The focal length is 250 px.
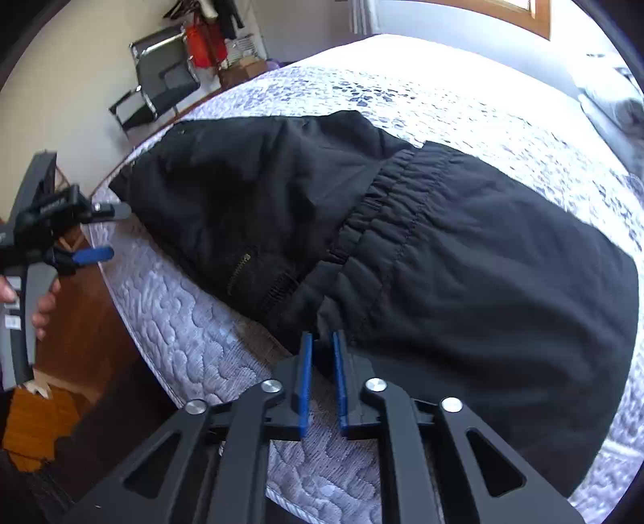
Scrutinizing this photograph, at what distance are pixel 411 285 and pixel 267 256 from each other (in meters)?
0.099

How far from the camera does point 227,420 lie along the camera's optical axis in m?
0.064

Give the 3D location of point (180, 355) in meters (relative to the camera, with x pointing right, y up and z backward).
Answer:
(-0.118, -0.067, -0.176)

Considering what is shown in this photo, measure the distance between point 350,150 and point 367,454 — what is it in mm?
246

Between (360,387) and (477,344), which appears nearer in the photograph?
(360,387)

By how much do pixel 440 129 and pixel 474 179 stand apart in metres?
0.216

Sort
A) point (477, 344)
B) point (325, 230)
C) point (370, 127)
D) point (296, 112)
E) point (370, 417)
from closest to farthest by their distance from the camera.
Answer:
point (370, 417) < point (477, 344) < point (325, 230) < point (370, 127) < point (296, 112)

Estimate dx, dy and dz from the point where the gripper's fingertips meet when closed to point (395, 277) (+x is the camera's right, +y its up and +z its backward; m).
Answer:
(0.040, 0.035, -0.002)

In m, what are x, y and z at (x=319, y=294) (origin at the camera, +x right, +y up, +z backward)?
(-0.001, -0.011, -0.143)

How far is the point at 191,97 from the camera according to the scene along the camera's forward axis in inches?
58.90

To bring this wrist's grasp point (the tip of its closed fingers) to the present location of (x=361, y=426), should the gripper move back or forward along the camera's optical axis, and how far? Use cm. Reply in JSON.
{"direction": "back", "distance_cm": 6.7}

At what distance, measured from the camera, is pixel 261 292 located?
164mm

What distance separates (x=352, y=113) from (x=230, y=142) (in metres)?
0.129

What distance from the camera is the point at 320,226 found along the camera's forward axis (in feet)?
0.535

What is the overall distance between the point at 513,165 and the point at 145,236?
1.645 feet

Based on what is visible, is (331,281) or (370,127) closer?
(331,281)

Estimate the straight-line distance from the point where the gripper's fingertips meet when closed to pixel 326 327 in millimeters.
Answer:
9

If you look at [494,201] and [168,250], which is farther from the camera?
[168,250]

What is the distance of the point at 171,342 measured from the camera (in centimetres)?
18.2

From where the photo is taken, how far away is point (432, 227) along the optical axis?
0.451 ft

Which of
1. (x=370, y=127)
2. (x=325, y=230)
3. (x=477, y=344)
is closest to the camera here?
(x=477, y=344)

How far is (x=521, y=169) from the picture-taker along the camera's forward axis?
0.770 feet

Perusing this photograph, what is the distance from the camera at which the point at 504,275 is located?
0.113m

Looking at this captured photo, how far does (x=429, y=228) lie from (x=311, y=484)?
182 millimetres

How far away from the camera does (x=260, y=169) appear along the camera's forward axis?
194 millimetres

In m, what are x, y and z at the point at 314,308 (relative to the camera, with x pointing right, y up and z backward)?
(-0.004, -0.019, -0.142)

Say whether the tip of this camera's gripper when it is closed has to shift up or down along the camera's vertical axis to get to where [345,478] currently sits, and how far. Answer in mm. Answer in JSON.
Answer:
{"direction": "down", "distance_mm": 95}
